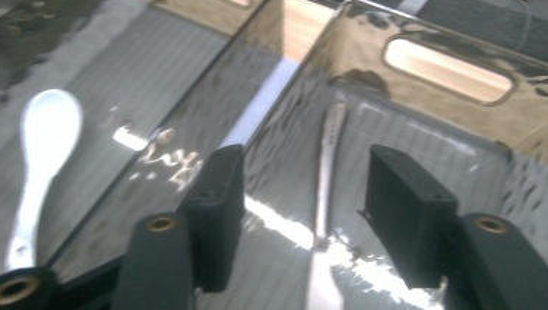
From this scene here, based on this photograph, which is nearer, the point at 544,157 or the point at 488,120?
the point at 544,157

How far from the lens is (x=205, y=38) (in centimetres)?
29.2

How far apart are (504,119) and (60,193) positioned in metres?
0.32

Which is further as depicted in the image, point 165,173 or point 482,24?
point 482,24

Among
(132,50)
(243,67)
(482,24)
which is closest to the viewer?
(243,67)

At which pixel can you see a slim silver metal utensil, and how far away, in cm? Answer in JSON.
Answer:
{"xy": [322, 214], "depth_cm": 21.8}

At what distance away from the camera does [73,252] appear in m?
0.15

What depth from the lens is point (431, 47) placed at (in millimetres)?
204

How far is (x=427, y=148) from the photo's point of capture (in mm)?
238

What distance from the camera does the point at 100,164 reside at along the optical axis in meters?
0.24

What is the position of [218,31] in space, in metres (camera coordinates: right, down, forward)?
(-0.052, -0.116, 0.295)

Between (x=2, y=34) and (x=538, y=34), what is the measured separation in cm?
140.0

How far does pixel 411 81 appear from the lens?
0.23m

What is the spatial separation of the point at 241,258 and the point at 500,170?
7.67 inches

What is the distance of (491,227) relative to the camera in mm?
65

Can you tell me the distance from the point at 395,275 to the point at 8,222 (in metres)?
0.27

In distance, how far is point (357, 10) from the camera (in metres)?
0.21

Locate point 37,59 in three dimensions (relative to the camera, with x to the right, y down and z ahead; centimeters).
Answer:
(-18.1, -7.3, 24.2)
